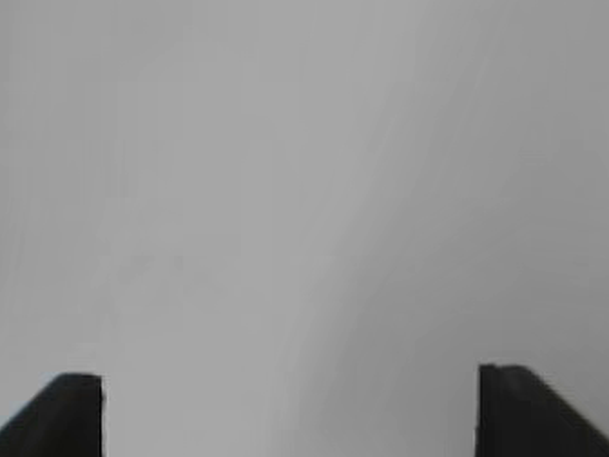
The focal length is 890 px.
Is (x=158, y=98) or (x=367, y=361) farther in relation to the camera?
(x=158, y=98)

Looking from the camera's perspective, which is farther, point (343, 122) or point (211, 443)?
point (343, 122)

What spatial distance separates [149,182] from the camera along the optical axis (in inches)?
17.01

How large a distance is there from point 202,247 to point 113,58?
0.361 ft

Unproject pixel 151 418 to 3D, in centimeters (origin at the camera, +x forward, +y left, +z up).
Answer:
(40.0, 6.9, -8.6)

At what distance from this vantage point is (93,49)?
0.453 m

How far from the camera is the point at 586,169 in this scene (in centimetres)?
42.6

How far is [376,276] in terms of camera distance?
16.34 inches

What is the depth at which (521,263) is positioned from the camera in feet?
1.358

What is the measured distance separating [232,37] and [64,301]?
0.512 ft

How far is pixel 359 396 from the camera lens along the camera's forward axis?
399 millimetres

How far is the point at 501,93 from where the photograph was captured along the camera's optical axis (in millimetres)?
439

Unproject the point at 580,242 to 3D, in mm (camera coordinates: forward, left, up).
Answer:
(416, -129, -6)

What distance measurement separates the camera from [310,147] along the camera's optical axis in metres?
0.434

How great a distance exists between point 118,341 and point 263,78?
0.147 metres

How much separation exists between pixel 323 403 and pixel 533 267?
11.6cm

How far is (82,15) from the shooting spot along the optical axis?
459 mm

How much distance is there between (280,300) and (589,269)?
14.4 cm

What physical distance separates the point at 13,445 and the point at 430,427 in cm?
31.8

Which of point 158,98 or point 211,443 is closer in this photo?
point 211,443

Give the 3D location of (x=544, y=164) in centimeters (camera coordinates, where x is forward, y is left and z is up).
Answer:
(42.8, -11.5, 3.1)
